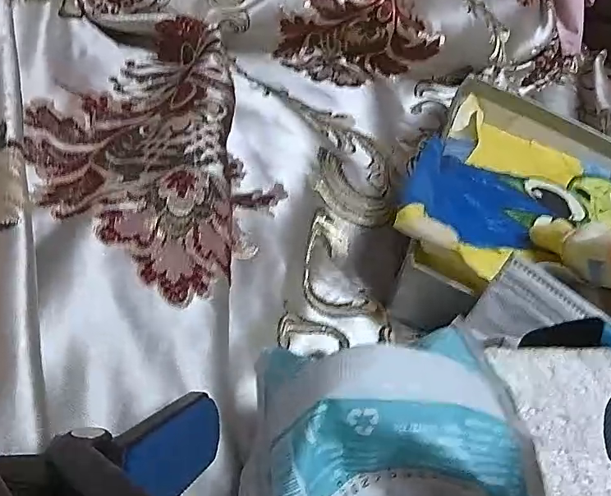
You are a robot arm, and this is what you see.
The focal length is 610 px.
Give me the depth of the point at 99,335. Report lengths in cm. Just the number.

16.0

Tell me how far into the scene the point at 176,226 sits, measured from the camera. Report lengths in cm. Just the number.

20.1

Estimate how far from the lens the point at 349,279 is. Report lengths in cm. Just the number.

28.2

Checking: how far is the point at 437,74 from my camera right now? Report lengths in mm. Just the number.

511

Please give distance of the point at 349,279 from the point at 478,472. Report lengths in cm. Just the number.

15.4

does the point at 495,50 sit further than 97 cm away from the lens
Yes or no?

no

